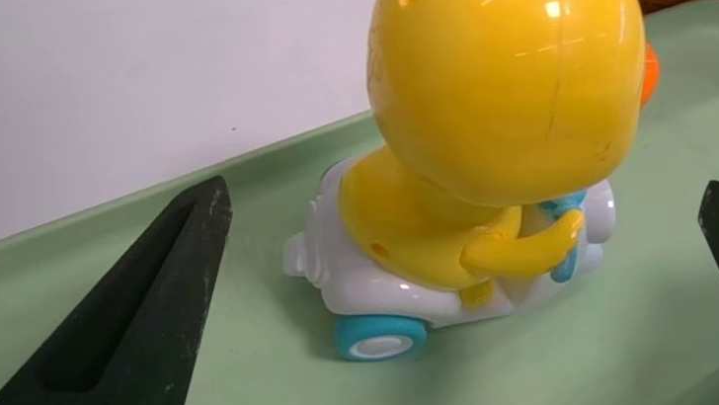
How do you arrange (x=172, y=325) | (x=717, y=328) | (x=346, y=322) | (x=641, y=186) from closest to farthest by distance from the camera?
(x=172, y=325)
(x=346, y=322)
(x=717, y=328)
(x=641, y=186)

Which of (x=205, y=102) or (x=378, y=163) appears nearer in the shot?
(x=378, y=163)

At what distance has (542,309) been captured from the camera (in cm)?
19.5

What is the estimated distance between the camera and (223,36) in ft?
0.845

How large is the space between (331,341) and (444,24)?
0.113 m

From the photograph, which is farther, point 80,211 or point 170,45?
point 170,45

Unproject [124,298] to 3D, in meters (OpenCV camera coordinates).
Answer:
(-0.031, 0.013, 0.087)

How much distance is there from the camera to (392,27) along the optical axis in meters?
0.107

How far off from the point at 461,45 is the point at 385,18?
0.054 ft

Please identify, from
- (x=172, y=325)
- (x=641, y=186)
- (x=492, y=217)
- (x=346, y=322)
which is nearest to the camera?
(x=172, y=325)

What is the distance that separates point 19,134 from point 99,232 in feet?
0.182

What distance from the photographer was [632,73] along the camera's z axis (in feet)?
0.341

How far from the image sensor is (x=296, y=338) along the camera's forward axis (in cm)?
18.7

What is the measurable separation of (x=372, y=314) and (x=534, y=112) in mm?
80

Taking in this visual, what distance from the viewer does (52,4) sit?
26.1cm

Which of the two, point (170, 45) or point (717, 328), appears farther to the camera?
point (170, 45)

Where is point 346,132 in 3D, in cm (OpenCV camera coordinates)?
(-0.4, -2.4, 22.2)

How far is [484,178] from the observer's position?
11.2 cm

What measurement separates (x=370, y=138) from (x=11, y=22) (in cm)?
14.6

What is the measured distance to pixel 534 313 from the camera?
19.4cm

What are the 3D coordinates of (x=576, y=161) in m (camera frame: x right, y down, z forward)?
(0.038, -0.007, 0.109)

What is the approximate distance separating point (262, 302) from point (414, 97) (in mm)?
106

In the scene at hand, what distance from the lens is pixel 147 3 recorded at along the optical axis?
0.868 feet
